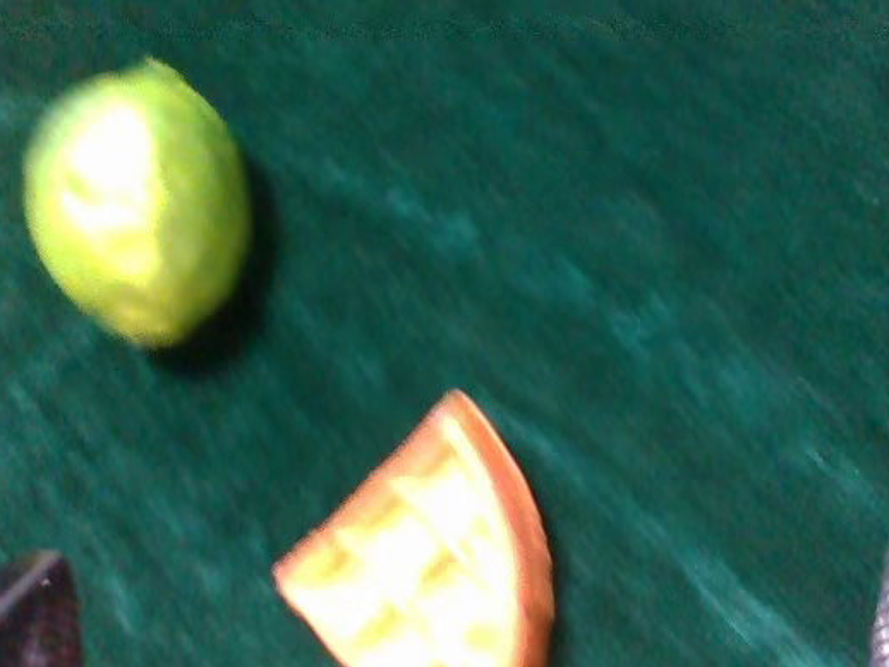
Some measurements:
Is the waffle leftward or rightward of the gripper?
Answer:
left
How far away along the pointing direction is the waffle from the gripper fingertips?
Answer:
about 15.8 cm
